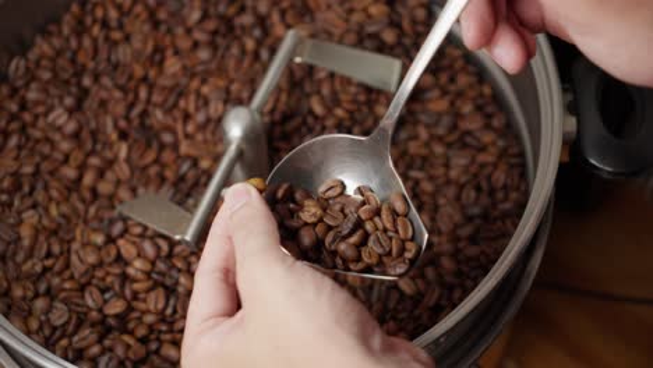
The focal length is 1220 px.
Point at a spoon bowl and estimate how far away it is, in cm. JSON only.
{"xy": [350, 172], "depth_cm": 53.6}
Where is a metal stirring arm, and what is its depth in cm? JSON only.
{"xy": [254, 133], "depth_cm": 58.1}
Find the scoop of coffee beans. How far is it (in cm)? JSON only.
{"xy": [343, 227], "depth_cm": 49.7}
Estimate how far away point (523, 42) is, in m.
0.534
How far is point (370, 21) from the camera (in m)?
0.654
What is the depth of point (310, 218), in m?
0.496
